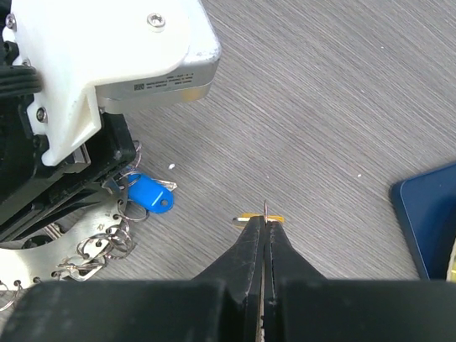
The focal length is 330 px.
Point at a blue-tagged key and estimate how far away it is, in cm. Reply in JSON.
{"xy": [146, 192], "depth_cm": 24.8}
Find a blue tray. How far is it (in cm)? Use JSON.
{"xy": [432, 202], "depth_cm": 32.4}
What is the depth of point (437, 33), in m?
0.383
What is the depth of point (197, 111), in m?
0.286
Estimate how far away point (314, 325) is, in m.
0.032
